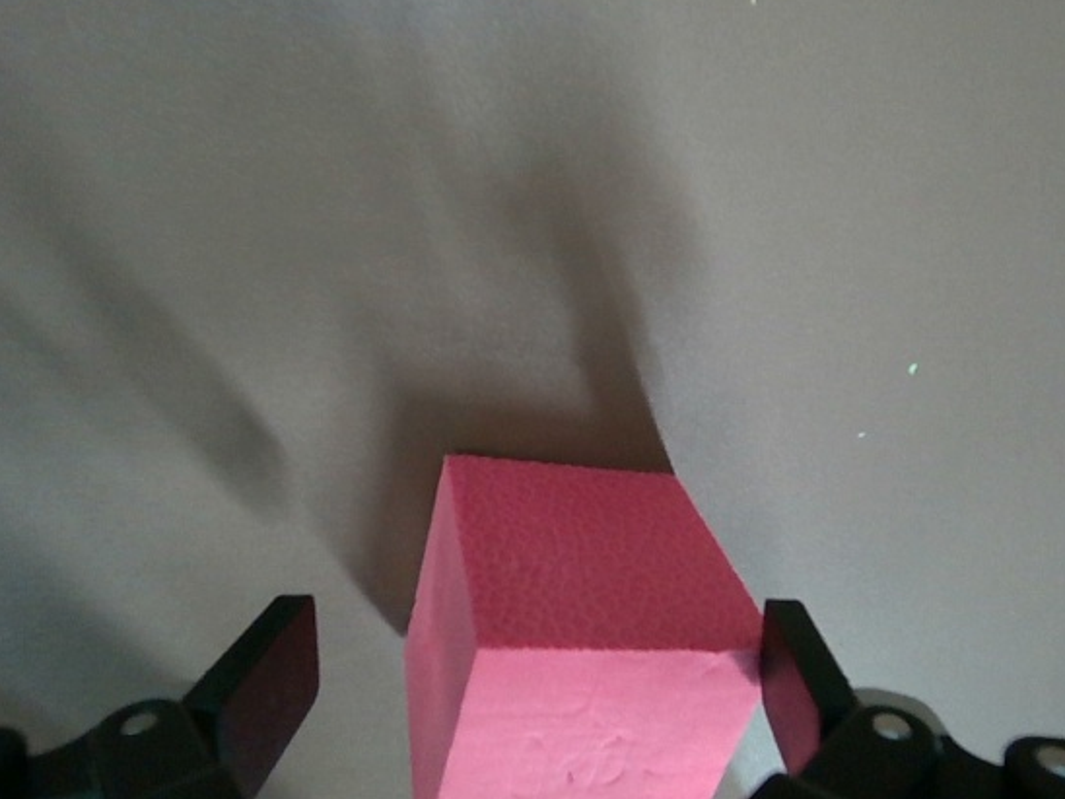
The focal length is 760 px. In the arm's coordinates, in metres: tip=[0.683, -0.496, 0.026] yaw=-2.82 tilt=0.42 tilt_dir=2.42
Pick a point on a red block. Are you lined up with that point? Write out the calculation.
Red block: at (585, 630)
Going straight down, the gripper lands at: (538, 641)
Offset right in the picture ≈ 0.007 m
Offset up in the picture ≈ 0.024 m
Picture right, in the arm's axes = (cos(yaw), sin(yaw)) = (cos(-2.82), sin(-2.82)) = (-0.949, -0.316)
Picture up, in the arm's axes = (-sin(yaw), cos(yaw)) = (0.316, -0.949)
Move = offset right · picture right + offset up · picture up = 0.007 · (-0.949, -0.316) + 0.024 · (0.316, -0.949) = (0.001, -0.025) m
New position = tip + move = (0.683, -0.496) + (0.001, -0.025) = (0.684, -0.521) m
Length of the move = √(0.001² + (-0.025)²) = 0.025 m
Lined up (within 0.02 m)? 0.025 ≥ 0.02, so no
